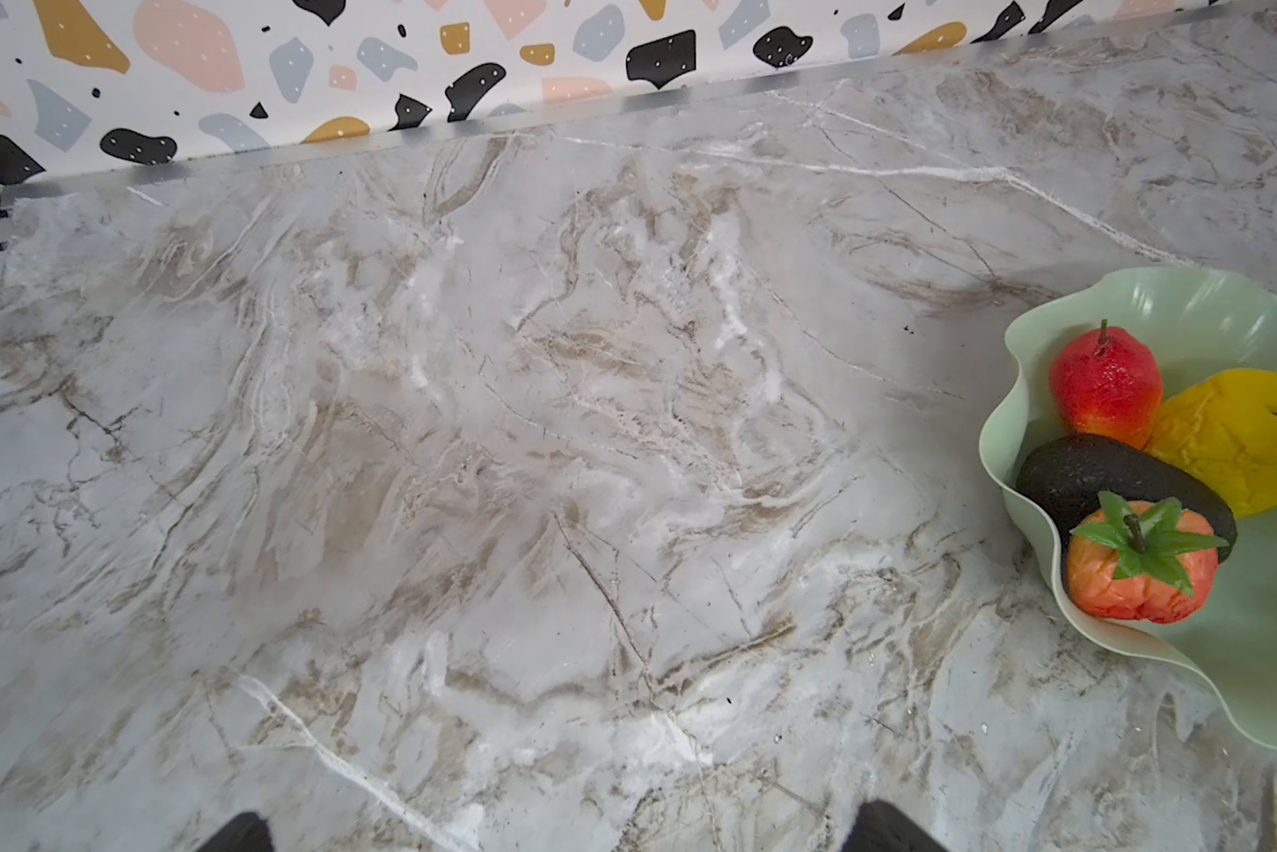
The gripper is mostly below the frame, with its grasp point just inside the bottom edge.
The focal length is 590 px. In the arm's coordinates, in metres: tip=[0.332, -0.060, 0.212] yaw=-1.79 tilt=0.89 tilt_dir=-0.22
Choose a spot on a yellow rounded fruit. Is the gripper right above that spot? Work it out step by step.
Yellow rounded fruit: pixel (1247, 431)
Where the gripper would land: (557, 806)
Error right in the picture ~ 0.326 m
Error up in the picture ~ 0.147 m
Picture right, in the arm's axes = (cos(yaw), sin(yaw)) = (cos(-1.79), sin(-1.79)) = (-0.217, -0.976)
Picture up, in the arm's axes = (-sin(yaw), cos(yaw)) = (0.976, -0.217)
Move = error right * picture right + error up * picture up = 0.326 * (-0.217, -0.976) + 0.147 * (0.976, -0.217) = (0.073, -0.350) m
New position = tip + move = (0.332, -0.060) + (0.073, -0.350) = (0.405, -0.410) m
Distance to move = sqrt(0.073**2 + (-0.350)**2) = 0.358 m
Lined up (within 0.02 m)? 0.358 >= 0.02, so no
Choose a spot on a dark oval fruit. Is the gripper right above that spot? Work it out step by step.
Dark oval fruit: pixel (1083, 465)
Where the gripper would land: (557, 806)
Error right in the picture ~ 0.261 m
Error up in the picture ~ 0.141 m
Picture right, in the arm's axes = (cos(yaw), sin(yaw)) = (cos(-1.79), sin(-1.79)) = (-0.217, -0.976)
Picture up, in the arm's axes = (-sin(yaw), cos(yaw)) = (0.976, -0.217)
Move = error right * picture right + error up * picture up = 0.261 * (-0.217, -0.976) + 0.141 * (0.976, -0.217) = (0.081, -0.285) m
New position = tip + move = (0.332, -0.060) + (0.081, -0.285) = (0.413, -0.345) m
Distance to move = sqrt(0.081**2 + (-0.285)**2) = 0.296 m
Lined up (within 0.02 m)? 0.296 >= 0.02, so no
